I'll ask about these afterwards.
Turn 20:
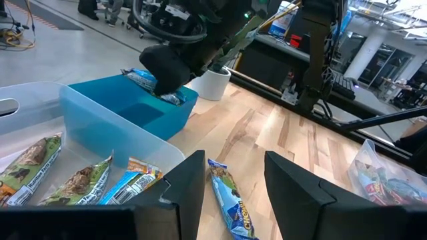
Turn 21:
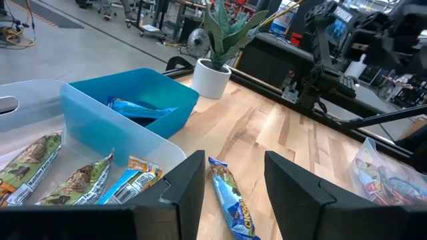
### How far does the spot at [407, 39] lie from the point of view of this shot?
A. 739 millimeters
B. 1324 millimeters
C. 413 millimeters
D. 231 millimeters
C.

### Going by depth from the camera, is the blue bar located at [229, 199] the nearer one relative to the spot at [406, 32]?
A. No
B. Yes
B.

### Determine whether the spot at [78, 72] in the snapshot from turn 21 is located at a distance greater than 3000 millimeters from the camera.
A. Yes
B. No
B.

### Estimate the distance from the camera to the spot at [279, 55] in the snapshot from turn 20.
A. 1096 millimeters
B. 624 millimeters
A.

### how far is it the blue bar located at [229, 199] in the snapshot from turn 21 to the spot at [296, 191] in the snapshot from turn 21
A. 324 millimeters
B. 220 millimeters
B.

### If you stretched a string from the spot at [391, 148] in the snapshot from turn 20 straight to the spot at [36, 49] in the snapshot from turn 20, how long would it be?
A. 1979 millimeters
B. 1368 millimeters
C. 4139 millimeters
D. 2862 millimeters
D.

